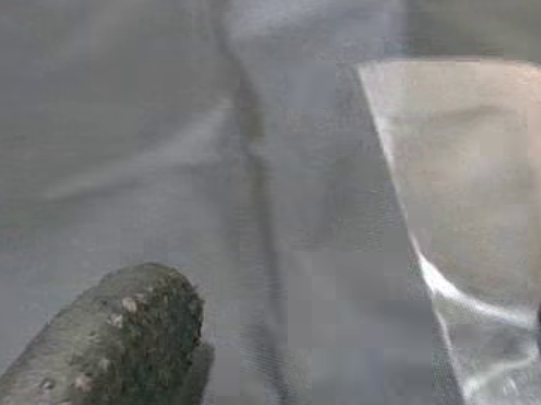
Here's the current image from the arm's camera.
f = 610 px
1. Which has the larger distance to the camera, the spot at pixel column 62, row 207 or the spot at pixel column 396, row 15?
spot at pixel column 396, row 15
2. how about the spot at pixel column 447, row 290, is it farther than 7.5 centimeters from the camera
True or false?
True
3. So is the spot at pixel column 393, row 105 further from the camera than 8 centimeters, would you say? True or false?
True
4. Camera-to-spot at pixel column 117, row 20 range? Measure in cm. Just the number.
19.1
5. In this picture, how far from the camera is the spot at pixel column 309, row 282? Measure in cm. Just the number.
12.5
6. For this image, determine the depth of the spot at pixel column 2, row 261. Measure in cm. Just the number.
13.4
